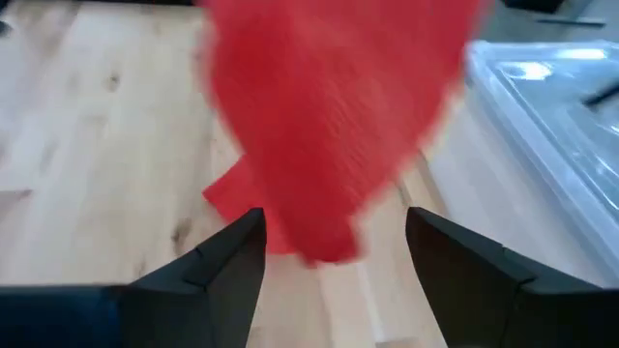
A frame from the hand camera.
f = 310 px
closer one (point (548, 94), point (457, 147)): point (548, 94)
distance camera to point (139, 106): 16 inches
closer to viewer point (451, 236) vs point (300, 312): point (451, 236)
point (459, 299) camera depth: 3 inches
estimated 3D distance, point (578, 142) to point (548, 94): 2 inches
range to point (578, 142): 9 inches
